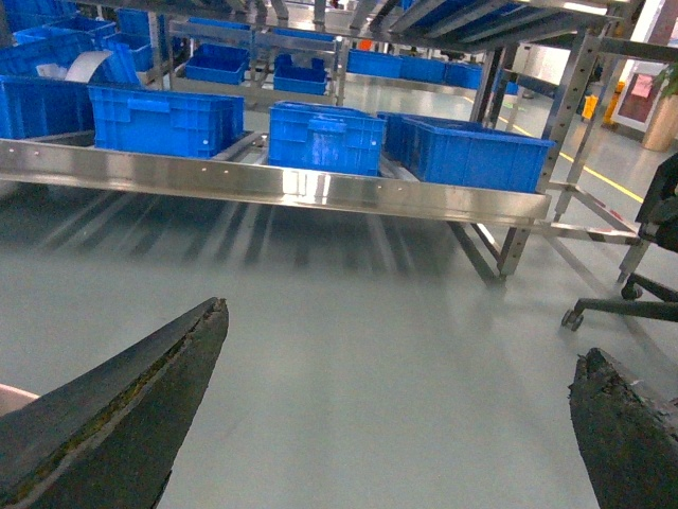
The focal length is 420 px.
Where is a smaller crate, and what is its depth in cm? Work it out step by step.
Pixel: (135, 121)
Opposite edges: (94, 117), (232, 129)
Apparent span = √((232 − 94)² + (129 − 117)²) = 139 px
Real span ≈ 39.1 cm
Distance = focal length × real span / apparent span = 420 × 39.1 / 139 = 118.1 cm
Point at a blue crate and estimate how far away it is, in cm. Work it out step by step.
Pixel: (471, 156)
Opposite edges: (412, 149), (542, 164)
Apparent span = √((542 − 412)² + (164 − 149)²) = 131 px
Real span ≈ 38.5 cm
Distance = focal length × real span / apparent span = 420 × 38.5 / 131 = 123.4 cm
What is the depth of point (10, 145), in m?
1.063
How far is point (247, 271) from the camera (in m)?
1.528
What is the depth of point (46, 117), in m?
1.093
